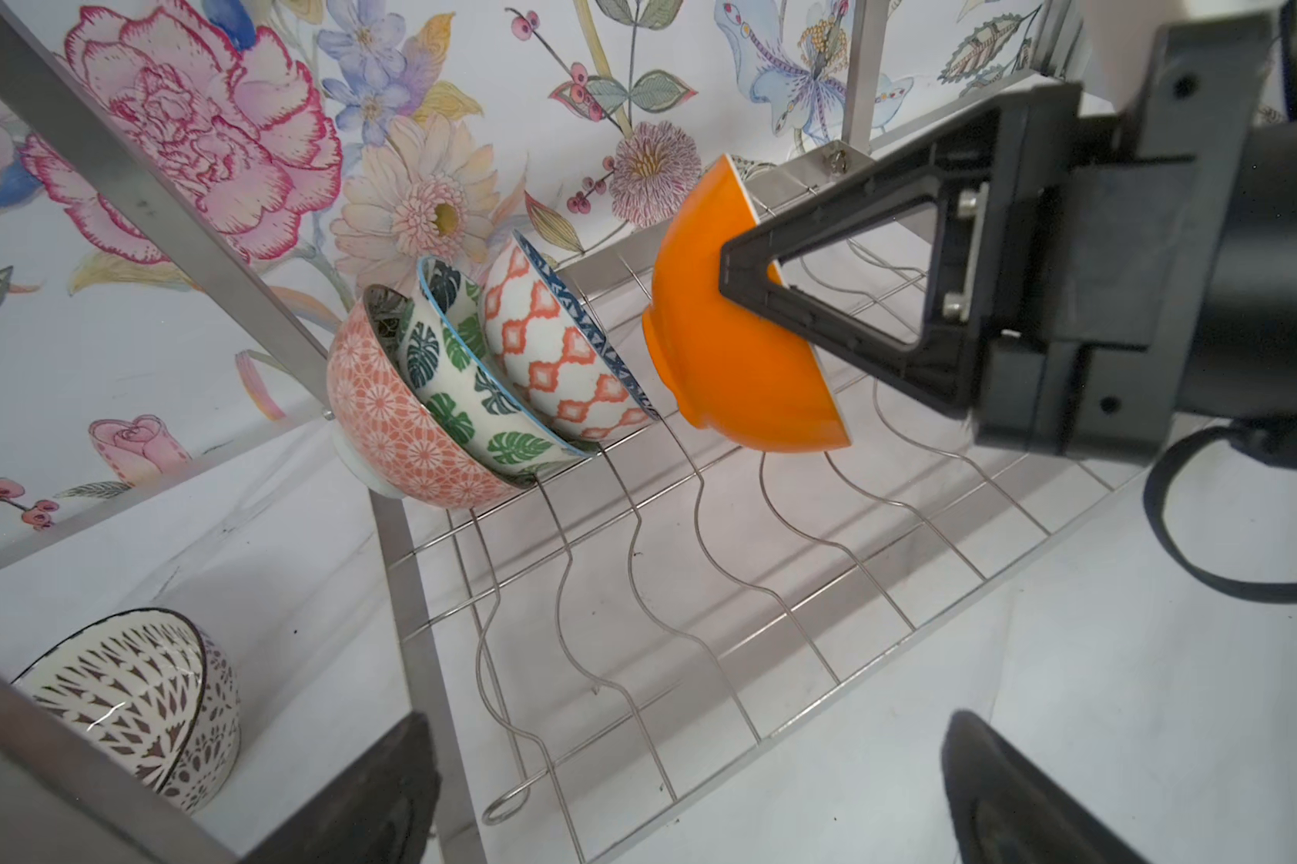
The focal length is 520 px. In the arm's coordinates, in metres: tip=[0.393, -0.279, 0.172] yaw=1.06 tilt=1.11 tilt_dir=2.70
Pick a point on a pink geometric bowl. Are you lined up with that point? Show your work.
Pink geometric bowl: at (392, 428)
Going straight down, the gripper lands at: (737, 816)
Gap right in the image ~ -0.128 m
Gap up in the image ~ 0.121 m
Image right, in the arm's axes = (cos(yaw), sin(yaw)) = (cos(1.06), sin(1.06)) = (0.489, 0.872)
Image up, in the arm's axes = (-sin(yaw), cos(yaw)) = (-0.872, 0.489)
Move = gap right * image right + gap up * image up = -0.128 * (0.489, 0.872) + 0.121 * (-0.872, 0.489) = (-0.168, -0.052) m
Target = tip + move = (0.393, -0.279) + (-0.168, -0.052) = (0.225, -0.331) m
Length of the move = sqrt((-0.168)**2 + (-0.052)**2) = 0.176 m
Lined up (within 0.02 m)? 0.176 >= 0.02, so no
